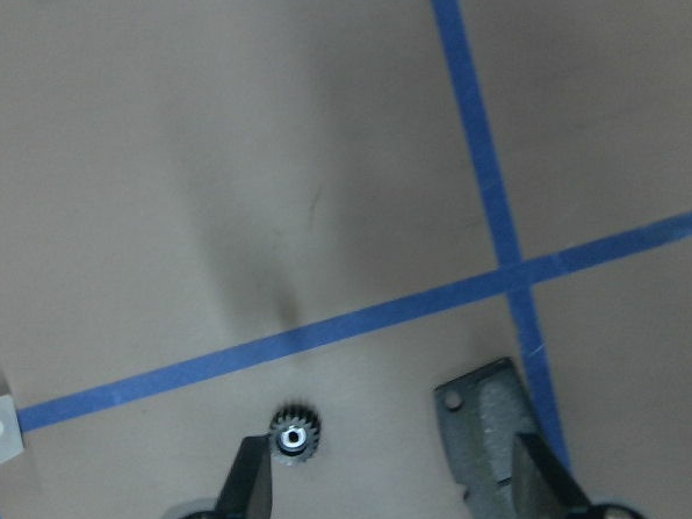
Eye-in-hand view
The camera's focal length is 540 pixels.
To line the gripper up with the small dark toothed bearing gear, it needs to move 3.5 cm to the left.
The axial distance from the jaws to the small dark toothed bearing gear is 5.9 cm.
